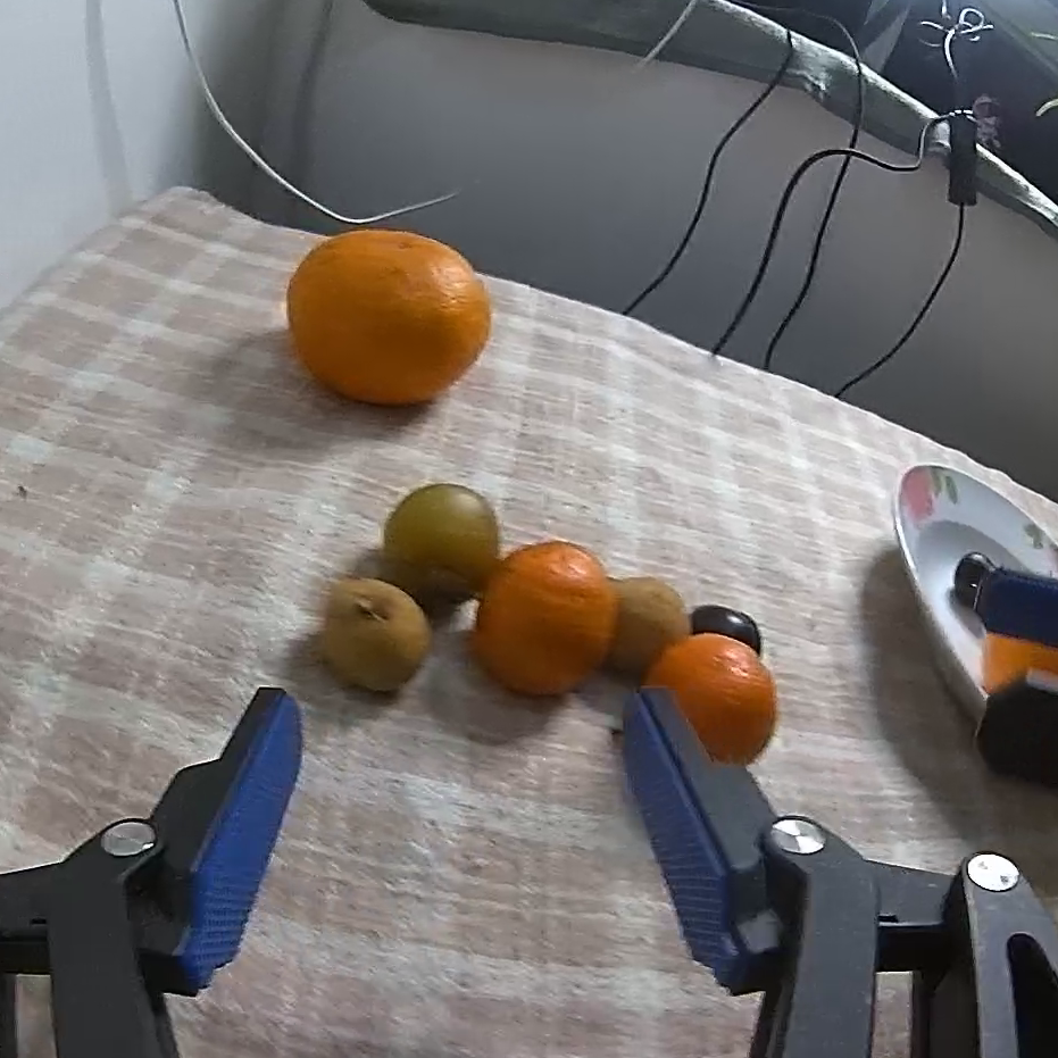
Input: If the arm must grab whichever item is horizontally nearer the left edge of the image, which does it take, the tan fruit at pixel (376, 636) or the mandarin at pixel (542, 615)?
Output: The tan fruit
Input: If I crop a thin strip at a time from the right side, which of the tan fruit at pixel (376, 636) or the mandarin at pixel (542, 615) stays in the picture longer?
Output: The tan fruit
